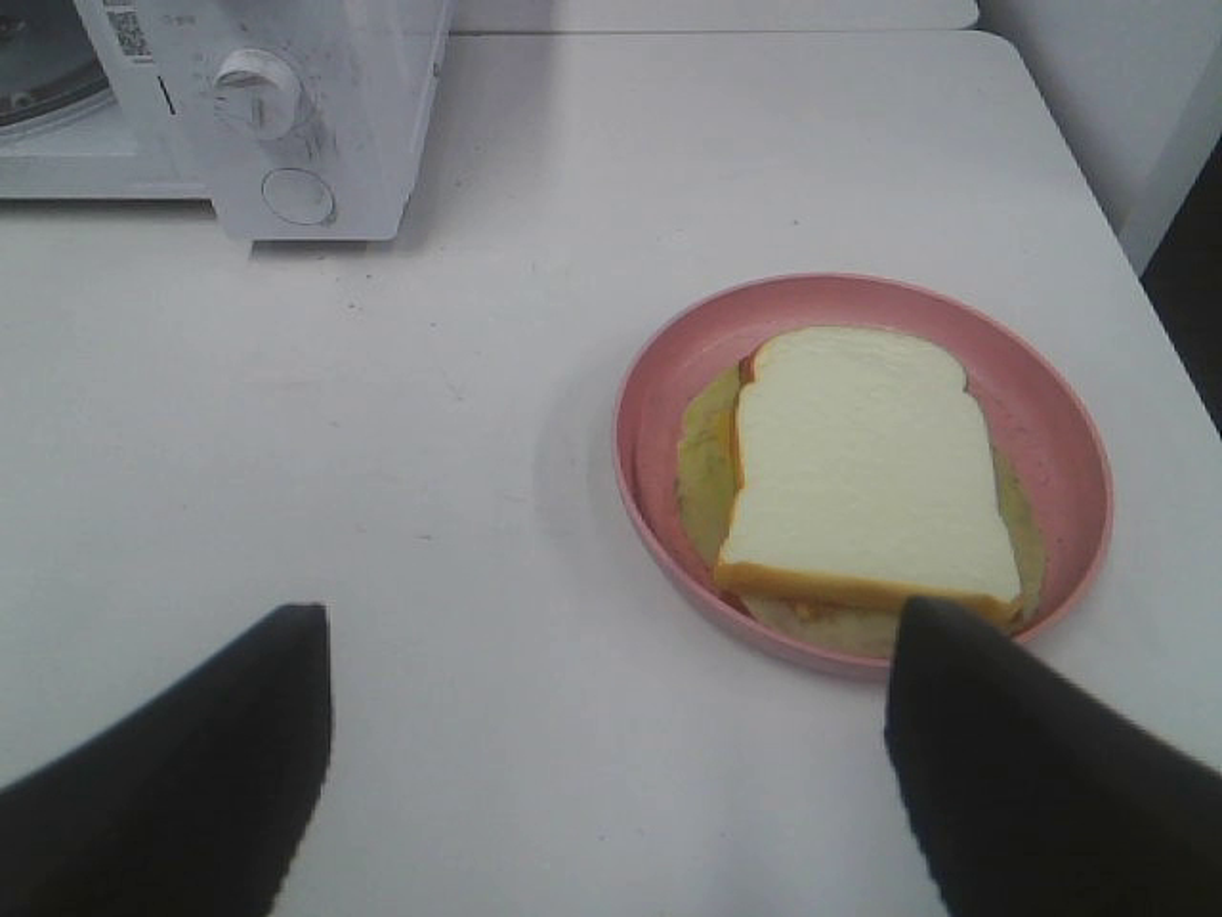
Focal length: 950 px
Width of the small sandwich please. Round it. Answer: 4 inches
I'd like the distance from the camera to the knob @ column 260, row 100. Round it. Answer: 17 inches
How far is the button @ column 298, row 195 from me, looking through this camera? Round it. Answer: 19 inches
